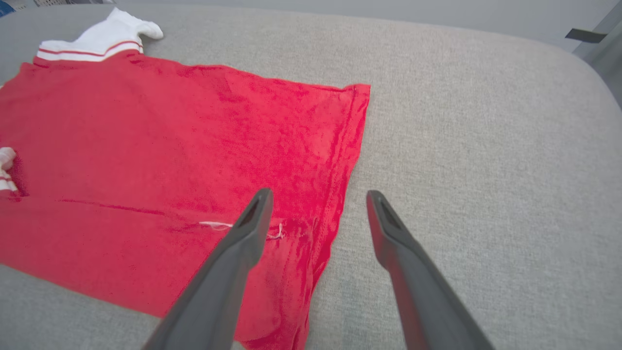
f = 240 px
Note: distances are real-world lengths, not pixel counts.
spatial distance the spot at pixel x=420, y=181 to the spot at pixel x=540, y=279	4.3 inches
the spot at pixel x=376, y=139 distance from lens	8.8 inches
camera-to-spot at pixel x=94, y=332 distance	6.8 inches
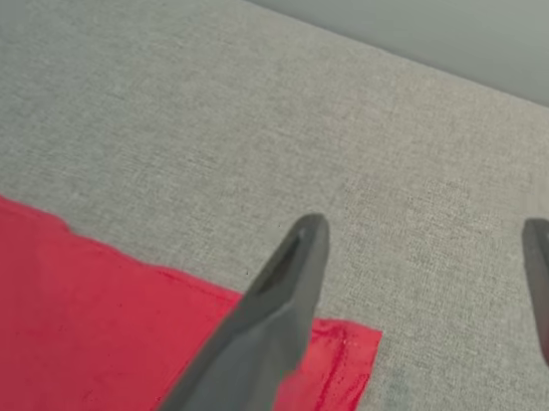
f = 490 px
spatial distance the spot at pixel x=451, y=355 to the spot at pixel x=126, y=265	6.0 inches
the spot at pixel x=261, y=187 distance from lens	10.4 inches
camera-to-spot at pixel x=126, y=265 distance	9.4 inches
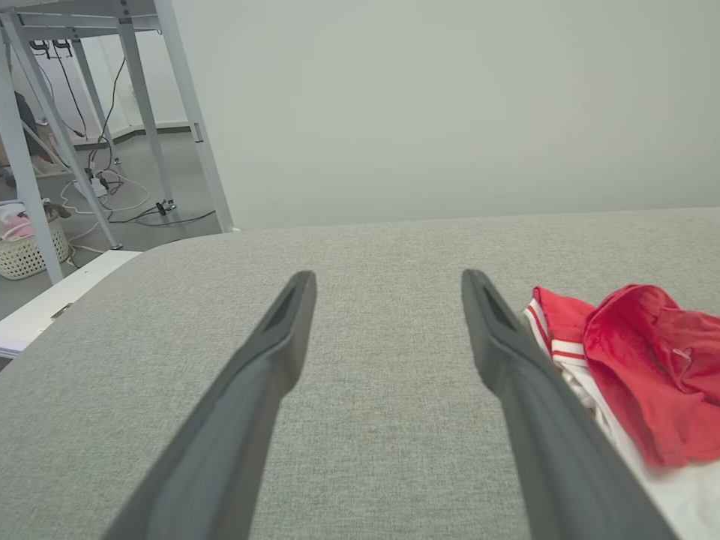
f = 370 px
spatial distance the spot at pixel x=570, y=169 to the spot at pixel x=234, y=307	24.4 inches
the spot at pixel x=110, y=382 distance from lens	11.2 inches
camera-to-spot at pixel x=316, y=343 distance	11.4 inches
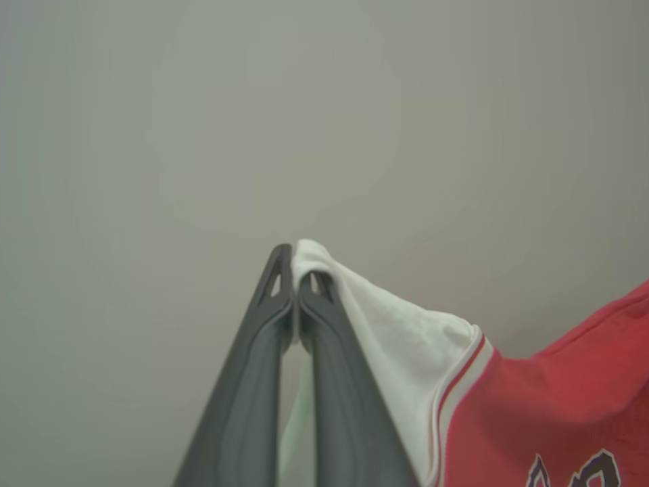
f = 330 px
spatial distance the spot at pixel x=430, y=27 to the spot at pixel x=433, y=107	4.2 inches
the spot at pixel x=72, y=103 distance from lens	11.3 inches
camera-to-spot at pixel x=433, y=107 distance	17.2 inches
